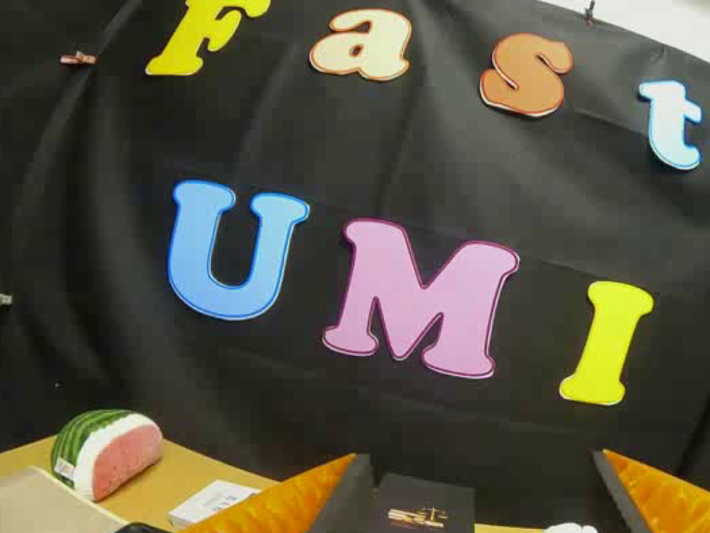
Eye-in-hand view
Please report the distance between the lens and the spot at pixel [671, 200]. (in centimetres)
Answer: Around 82.8 cm.
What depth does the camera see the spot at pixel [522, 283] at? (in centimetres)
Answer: 86.3 cm, roughly.
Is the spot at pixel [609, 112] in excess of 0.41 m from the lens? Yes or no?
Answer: Yes.
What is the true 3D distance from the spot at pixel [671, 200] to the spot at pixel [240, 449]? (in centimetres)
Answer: Somewhere around 120.3 cm.
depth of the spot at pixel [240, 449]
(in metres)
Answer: It's about 0.917 m away.
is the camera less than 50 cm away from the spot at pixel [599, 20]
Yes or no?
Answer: No.
